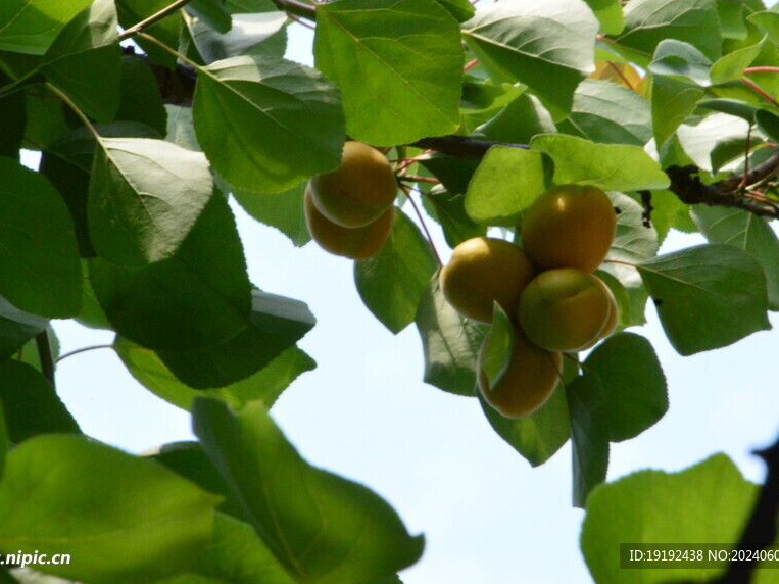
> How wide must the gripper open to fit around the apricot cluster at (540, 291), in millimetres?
74 mm.
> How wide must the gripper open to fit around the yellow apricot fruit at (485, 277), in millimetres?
38 mm.
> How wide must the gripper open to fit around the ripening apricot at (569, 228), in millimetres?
41 mm.
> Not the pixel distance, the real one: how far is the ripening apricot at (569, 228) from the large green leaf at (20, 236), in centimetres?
22.4 cm.
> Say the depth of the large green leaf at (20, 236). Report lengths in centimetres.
55.9 cm.
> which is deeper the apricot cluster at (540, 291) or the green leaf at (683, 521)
The apricot cluster.
